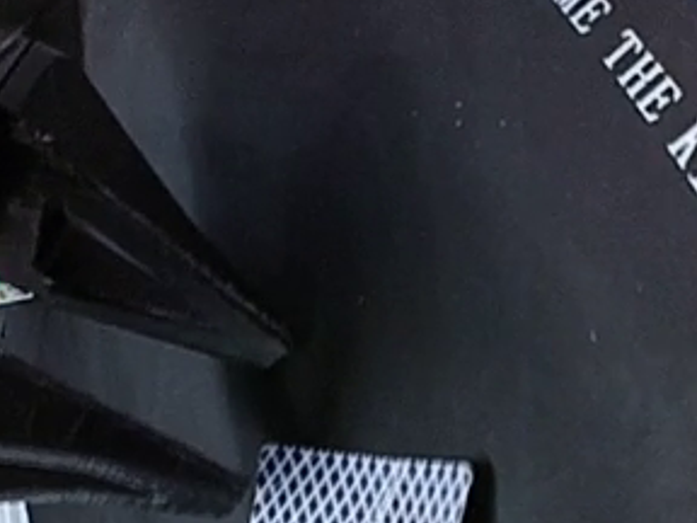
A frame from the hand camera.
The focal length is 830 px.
The distance from the camera to the point at (81, 119) comes out to 14.7 centimetres.
The depth at the point at (533, 66) is 13.9 centimetres.
The Euclidean distance from the point at (81, 119) to the point at (533, 66) measures 8.2 centimetres.
The depth of the point at (18, 112) is 13.8 centimetres.
